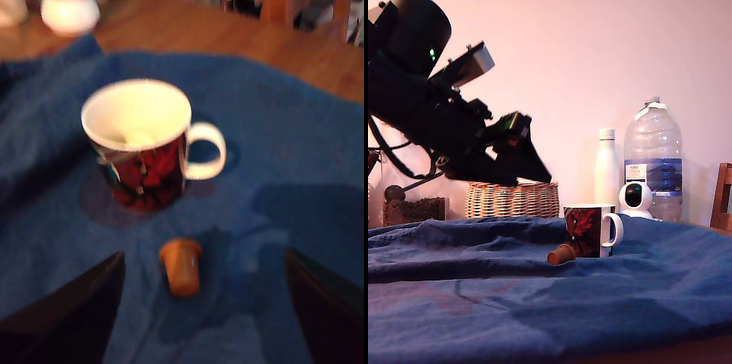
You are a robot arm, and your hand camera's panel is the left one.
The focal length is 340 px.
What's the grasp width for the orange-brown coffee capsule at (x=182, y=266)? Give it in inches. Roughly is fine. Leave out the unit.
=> 1
